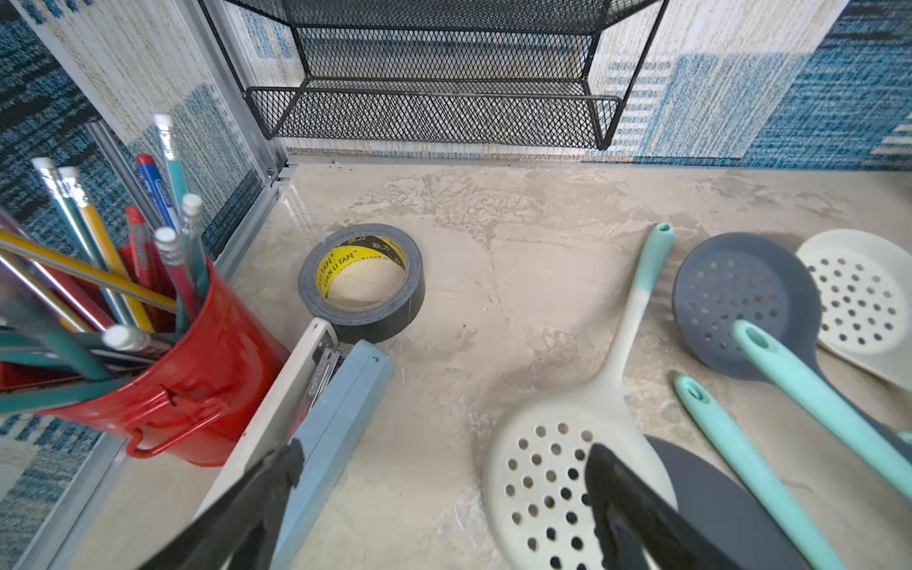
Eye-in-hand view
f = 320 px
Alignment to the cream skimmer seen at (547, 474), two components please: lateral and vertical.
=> 5.9 cm to the right, then 8.3 cm down
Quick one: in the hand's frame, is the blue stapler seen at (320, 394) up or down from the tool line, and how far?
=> 7.1 cm down
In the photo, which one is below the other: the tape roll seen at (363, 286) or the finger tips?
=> the finger tips
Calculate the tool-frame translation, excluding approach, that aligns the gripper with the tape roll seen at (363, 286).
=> 7.1 cm to the left, then 5.2 cm down
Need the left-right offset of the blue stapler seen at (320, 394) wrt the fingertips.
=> 7.9 cm to the left
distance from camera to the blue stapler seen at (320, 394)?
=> ~20.9 cm
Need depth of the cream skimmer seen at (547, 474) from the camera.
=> ~17.6 cm
